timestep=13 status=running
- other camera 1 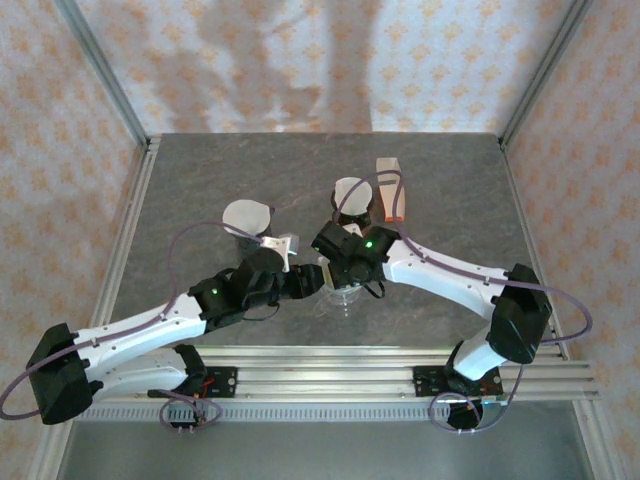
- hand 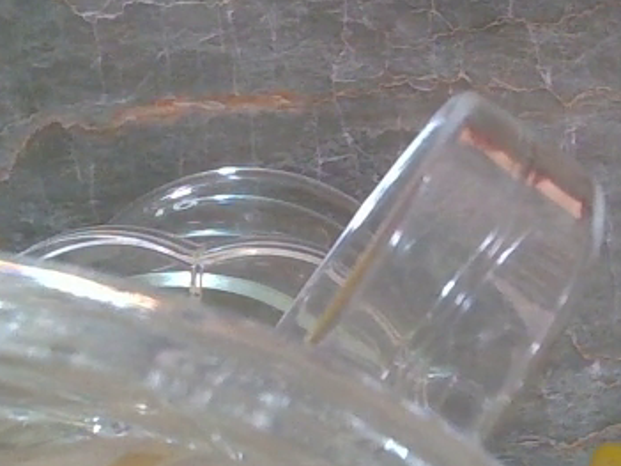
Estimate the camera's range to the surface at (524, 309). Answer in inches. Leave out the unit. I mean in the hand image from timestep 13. 8
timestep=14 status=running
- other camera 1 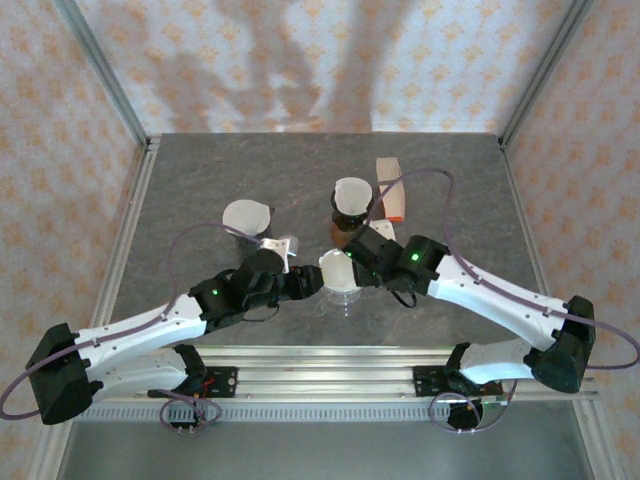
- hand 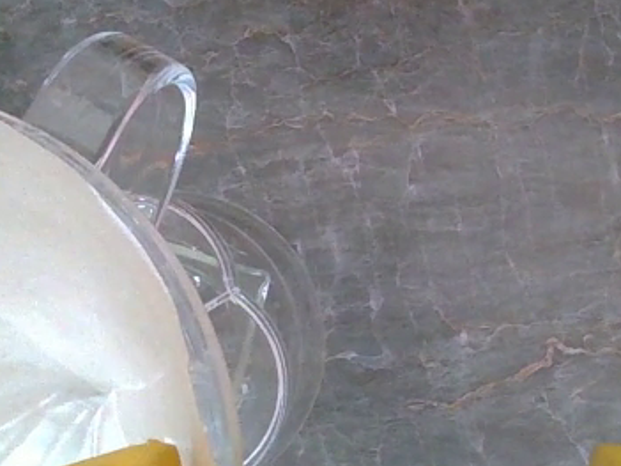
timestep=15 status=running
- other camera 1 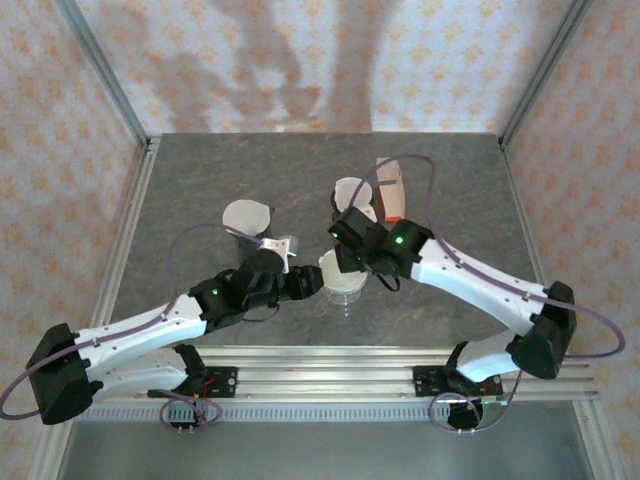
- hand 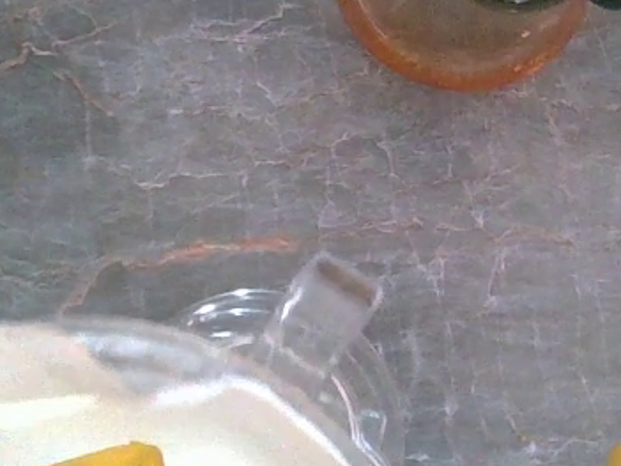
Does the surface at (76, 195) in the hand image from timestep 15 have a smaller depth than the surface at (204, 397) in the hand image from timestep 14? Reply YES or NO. NO
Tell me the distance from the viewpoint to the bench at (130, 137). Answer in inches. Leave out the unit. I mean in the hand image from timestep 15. 11
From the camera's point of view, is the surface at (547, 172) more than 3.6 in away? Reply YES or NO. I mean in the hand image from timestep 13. YES
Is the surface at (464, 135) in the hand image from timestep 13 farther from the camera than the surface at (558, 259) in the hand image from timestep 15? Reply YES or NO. NO
